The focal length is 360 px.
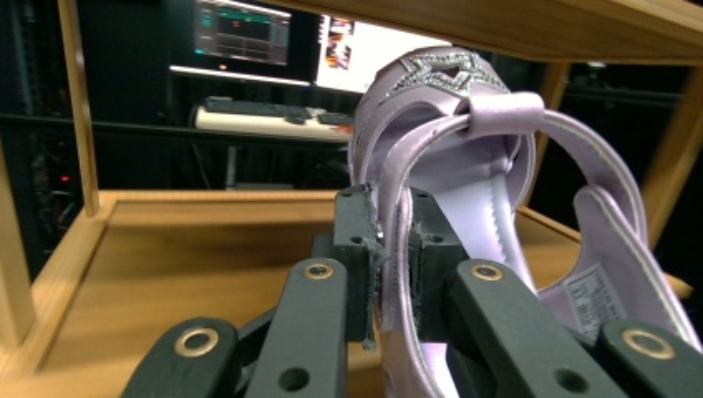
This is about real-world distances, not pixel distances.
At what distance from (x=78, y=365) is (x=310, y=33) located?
1674 millimetres

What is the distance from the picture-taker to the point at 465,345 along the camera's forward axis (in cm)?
7.2

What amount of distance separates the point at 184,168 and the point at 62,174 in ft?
1.687

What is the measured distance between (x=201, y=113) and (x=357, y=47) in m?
0.801

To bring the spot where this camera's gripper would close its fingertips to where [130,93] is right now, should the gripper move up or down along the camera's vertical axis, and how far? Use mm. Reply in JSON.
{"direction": "up", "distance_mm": 421}

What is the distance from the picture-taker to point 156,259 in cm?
23.8

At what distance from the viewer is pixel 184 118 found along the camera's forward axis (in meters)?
1.637

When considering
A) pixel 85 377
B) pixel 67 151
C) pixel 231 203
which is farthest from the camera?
pixel 67 151

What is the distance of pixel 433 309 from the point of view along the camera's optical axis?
8.3cm

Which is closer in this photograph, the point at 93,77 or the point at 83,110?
the point at 83,110

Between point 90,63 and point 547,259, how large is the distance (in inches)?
67.50

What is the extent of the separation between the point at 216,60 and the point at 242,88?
21.3 centimetres

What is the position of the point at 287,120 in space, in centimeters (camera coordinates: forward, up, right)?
(144.0, 31.6, -25.6)

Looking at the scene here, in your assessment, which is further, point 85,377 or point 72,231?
point 72,231

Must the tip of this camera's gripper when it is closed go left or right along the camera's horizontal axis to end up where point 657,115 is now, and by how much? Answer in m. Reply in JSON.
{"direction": "right", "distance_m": 1.034}

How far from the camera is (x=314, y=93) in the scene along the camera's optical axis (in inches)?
82.02

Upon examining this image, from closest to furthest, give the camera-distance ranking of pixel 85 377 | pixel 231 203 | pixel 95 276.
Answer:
pixel 85 377, pixel 95 276, pixel 231 203

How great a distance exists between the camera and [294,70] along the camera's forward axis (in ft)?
5.401

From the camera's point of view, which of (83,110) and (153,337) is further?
(83,110)

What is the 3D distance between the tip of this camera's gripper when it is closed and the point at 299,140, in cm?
105.3

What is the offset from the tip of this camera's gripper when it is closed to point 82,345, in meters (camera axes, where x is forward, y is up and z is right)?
(0.050, -0.060, -0.133)

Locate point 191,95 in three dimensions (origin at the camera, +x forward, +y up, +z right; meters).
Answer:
(1.708, 0.496, -0.763)

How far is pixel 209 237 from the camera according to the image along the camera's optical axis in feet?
0.903

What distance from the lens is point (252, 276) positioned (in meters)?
0.238

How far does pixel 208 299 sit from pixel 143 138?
3.006ft

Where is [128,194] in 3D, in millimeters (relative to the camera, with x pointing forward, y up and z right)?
(318, 4, -198)

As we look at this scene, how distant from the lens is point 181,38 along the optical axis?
4.667ft
